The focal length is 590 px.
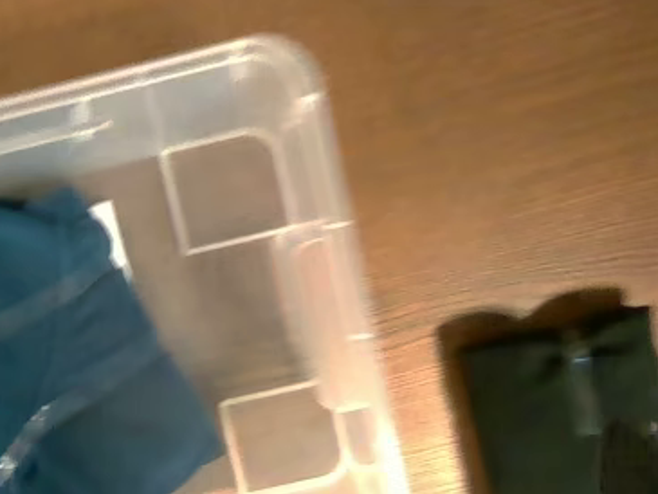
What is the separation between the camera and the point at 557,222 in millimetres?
416

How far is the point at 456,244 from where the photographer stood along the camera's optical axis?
409 mm

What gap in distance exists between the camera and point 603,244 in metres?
0.420

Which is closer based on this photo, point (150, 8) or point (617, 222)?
point (150, 8)

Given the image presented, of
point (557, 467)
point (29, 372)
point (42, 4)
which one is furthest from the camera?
point (557, 467)

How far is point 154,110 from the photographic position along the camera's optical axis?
0.296m

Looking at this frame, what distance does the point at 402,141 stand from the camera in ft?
1.325

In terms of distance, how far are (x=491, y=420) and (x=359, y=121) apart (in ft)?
0.722

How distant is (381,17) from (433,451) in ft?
0.981

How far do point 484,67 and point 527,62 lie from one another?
30 millimetres

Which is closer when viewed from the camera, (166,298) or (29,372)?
(29,372)

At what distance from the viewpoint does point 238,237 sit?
393 mm

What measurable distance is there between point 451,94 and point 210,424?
27.0 cm

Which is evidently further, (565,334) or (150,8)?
(565,334)

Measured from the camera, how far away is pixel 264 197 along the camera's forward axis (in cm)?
39.4

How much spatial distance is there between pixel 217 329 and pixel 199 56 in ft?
0.647

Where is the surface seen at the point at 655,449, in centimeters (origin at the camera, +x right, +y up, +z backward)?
(4.3, -2.7, -8.2)

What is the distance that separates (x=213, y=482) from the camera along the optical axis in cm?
39.5

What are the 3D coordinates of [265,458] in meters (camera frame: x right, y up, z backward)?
(-0.044, -0.146, -0.400)

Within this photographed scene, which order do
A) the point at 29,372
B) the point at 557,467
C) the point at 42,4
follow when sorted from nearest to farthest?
the point at 29,372 < the point at 42,4 < the point at 557,467

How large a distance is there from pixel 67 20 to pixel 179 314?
213mm

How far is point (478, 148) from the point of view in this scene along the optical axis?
409 mm

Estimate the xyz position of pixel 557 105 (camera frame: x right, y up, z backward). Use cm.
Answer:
(15.4, 9.6, -41.4)
